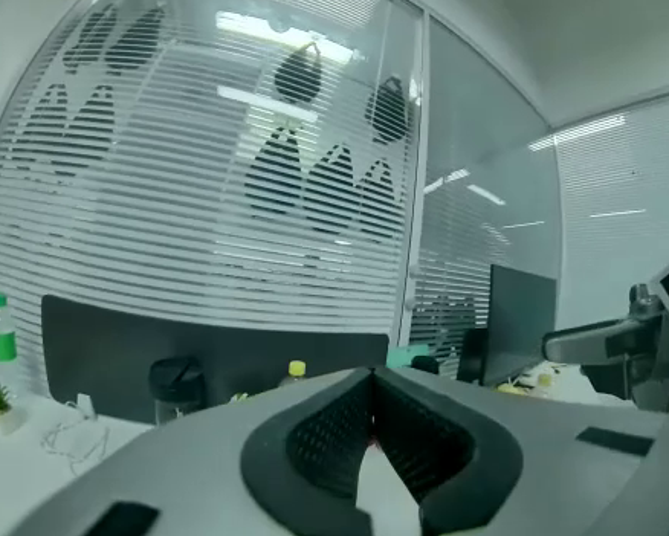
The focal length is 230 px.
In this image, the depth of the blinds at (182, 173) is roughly 17.9 in.
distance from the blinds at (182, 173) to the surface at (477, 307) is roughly 39.1 in
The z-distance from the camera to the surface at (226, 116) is 18.7 in.
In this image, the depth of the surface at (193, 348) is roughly 15.8 in.
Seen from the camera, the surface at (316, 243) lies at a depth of 22.1 in.
